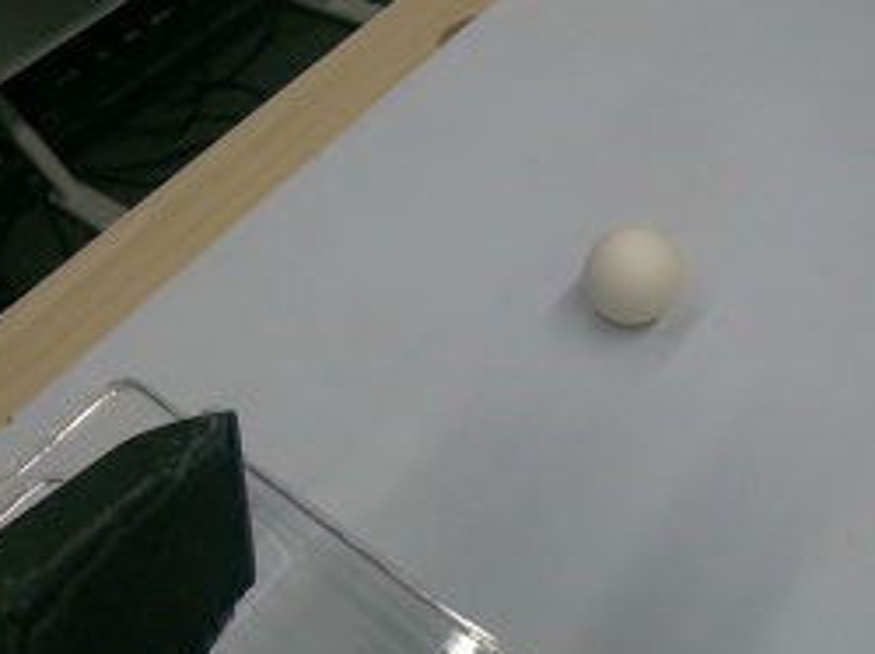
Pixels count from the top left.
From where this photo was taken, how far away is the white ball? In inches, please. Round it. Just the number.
12

